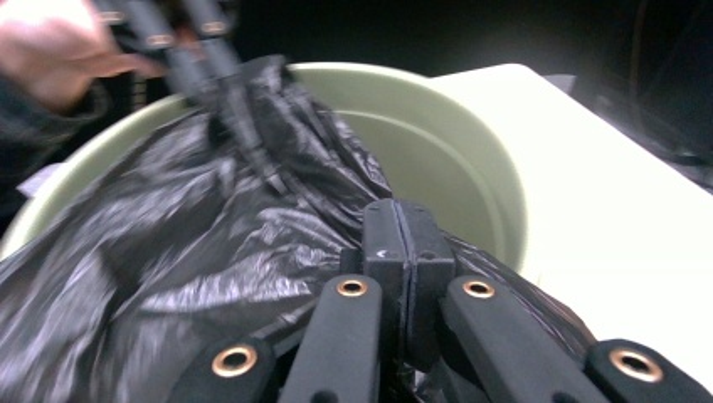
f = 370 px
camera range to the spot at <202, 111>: 172 mm.
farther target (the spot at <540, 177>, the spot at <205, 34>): The spot at <540, 177>.
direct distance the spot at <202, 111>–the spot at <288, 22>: 1086 mm.
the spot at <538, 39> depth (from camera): 1412 mm.
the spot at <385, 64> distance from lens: 1310 mm.
